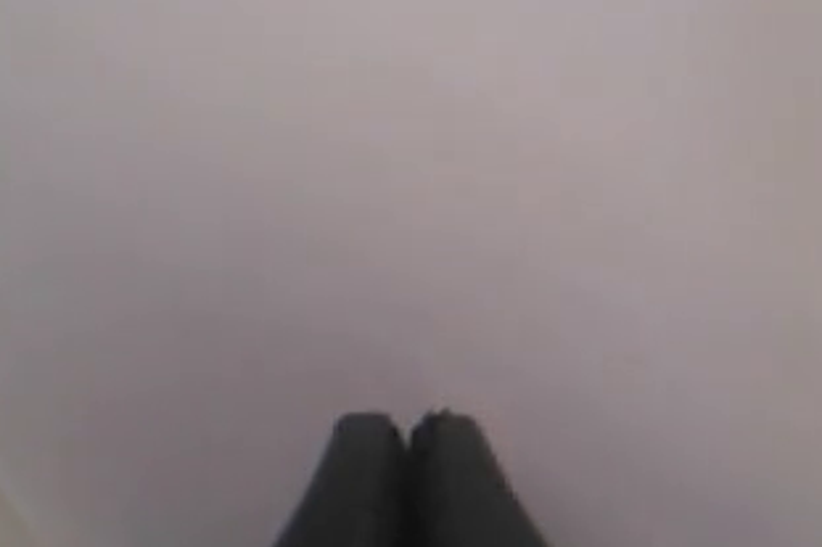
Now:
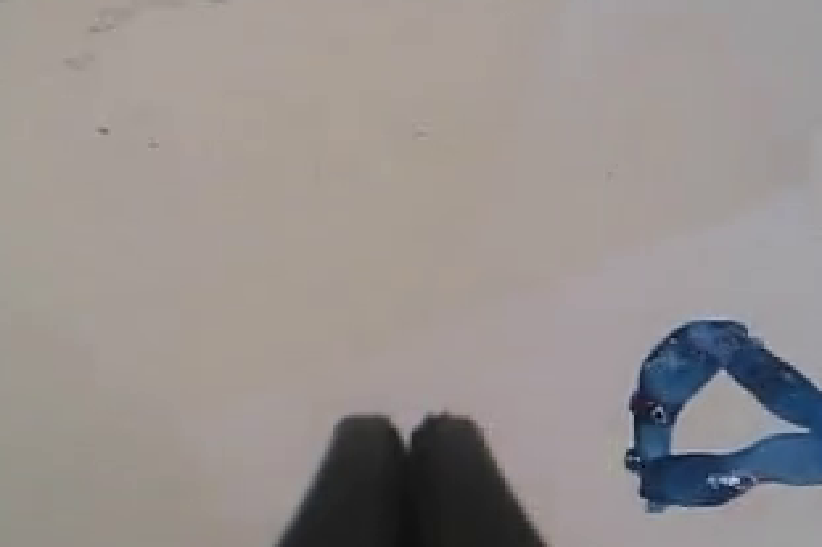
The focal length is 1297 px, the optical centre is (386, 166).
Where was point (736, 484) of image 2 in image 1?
out of view
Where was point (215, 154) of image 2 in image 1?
out of view
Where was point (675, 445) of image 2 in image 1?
out of view
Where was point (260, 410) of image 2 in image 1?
out of view
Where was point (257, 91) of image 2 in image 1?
out of view
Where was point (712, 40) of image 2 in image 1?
out of view
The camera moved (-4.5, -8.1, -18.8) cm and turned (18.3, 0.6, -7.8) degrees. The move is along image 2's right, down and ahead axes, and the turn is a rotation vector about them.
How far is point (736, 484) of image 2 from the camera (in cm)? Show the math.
Same point in image 1: out of view, so can't triangulate
Estimated depth: about 39.3 cm
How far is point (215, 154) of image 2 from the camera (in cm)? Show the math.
Same point in image 1: out of view, so can't triangulate
Estimated depth: about 43.3 cm
